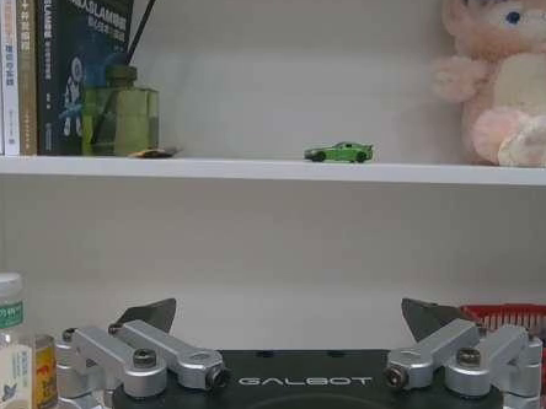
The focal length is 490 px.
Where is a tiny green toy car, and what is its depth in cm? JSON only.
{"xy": [337, 151], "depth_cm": 57.6}
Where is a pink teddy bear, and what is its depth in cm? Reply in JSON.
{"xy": [528, 81], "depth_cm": 63.4}
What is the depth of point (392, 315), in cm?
78.5
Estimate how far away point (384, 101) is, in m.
0.752
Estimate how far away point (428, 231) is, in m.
0.774
